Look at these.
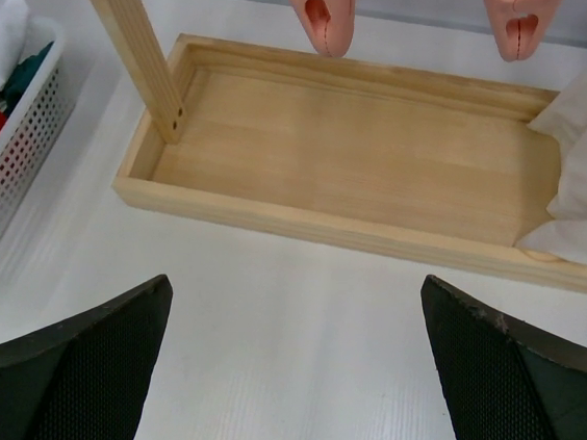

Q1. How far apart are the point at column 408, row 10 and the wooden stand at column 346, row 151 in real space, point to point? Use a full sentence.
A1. The actual distance between the point at column 408, row 10 and the wooden stand at column 346, row 151 is close to 11.0 inches.

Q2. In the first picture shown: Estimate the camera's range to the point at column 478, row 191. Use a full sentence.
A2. The point at column 478, row 191 appears at a camera distance of 19.3 inches.

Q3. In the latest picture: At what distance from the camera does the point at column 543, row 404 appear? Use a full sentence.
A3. Looking through the camera, the point at column 543, row 404 is about 2.9 inches away.

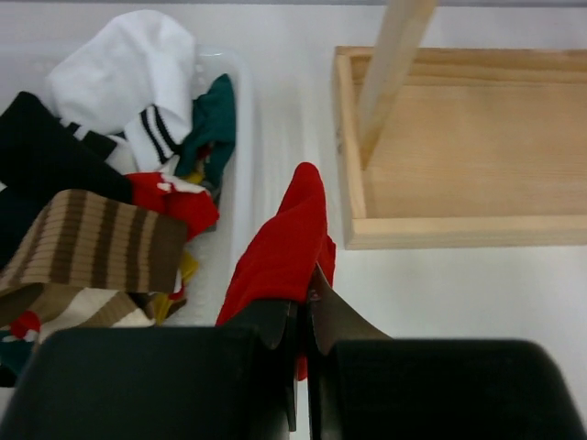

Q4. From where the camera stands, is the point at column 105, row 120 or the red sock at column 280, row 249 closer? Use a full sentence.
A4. Weighing the point at column 105, row 120 against the red sock at column 280, row 249 for camera distance, the nearer is the red sock at column 280, row 249.

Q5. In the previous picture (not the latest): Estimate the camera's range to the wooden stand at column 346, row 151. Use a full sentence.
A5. The wooden stand at column 346, row 151 has a depth from the camera of 20.4 inches.

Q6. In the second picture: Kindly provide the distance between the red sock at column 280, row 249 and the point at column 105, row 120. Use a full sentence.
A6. The distance from the red sock at column 280, row 249 to the point at column 105, row 120 is 12.6 inches.

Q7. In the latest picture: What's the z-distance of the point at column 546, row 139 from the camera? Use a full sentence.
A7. The estimated depth of the point at column 546, row 139 from the camera is 17.3 inches.

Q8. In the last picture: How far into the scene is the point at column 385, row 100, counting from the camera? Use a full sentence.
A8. Seen from the camera, the point at column 385, row 100 lies at a depth of 11.9 inches.

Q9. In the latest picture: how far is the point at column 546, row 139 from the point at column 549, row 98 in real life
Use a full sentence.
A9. The real-world distance between the point at column 549, row 98 and the point at column 546, row 139 is approximately 2.8 inches.

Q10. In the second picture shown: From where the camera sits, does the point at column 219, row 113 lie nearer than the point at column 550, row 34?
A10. yes

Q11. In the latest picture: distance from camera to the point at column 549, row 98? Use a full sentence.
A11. Judging by eye, the point at column 549, row 98 is 18.3 inches from the camera.

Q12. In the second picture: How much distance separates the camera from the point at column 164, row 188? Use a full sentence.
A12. The picture puts the point at column 164, row 188 at a depth of 11.9 inches.

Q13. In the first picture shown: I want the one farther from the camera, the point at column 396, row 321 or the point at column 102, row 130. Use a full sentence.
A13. Of the two, the point at column 396, row 321 and the point at column 102, row 130, the farther is the point at column 102, row 130.

